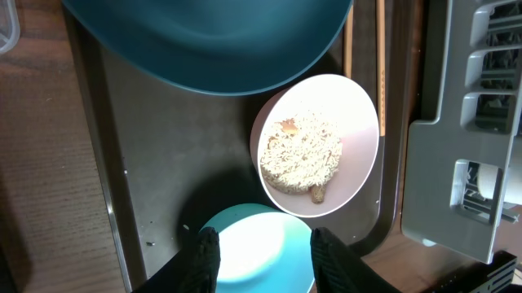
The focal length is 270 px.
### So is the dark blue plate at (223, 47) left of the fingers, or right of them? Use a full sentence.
From the hand's current position, the dark blue plate at (223, 47) is to the left.

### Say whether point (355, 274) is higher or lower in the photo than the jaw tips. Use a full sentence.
Point (355, 274) is lower in the photo.

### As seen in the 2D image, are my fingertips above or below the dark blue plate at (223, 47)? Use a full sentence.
In the 2D image, the fingertips are below the dark blue plate at (223, 47).

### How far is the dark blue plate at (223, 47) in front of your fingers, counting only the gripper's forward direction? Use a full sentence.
The dark blue plate at (223, 47) lies ahead of the gripper tips, along the gripper axis, by 5.9 inches.

